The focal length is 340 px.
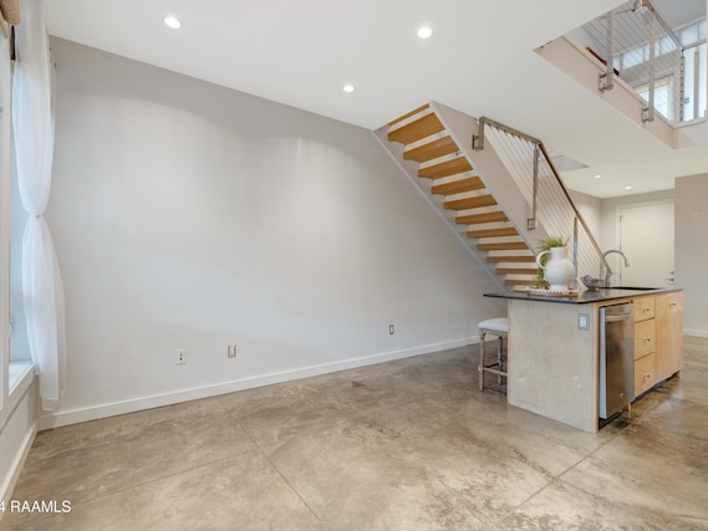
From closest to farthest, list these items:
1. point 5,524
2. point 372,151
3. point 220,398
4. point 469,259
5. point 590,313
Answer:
point 5,524 < point 590,313 < point 220,398 < point 372,151 < point 469,259

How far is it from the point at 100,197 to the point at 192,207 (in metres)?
0.62

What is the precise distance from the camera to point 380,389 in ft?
10.3

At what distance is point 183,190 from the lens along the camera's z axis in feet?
9.35

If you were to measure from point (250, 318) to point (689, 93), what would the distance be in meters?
6.39

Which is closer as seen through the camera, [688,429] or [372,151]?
[688,429]

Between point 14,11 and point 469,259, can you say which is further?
point 469,259

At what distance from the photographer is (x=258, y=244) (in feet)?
10.5

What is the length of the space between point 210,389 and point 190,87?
2.61m

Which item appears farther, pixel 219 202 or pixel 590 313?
pixel 219 202

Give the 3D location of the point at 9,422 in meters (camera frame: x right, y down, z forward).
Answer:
(-1.75, 0.80, 1.74)

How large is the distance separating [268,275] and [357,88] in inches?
75.1

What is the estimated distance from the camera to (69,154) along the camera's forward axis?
2444 mm

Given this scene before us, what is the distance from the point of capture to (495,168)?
342cm

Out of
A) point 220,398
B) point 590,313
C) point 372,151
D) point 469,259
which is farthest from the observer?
point 469,259

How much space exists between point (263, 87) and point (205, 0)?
1008 mm

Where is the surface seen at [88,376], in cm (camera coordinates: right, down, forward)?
(-194, 81, 250)

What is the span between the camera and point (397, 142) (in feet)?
12.9

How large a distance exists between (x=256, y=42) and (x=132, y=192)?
1469 millimetres

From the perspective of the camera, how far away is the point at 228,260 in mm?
3047

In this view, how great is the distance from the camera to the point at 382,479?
1.80 meters

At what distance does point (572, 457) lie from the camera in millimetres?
1990

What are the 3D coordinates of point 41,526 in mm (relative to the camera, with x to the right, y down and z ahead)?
(-1362, 1141, 1491)
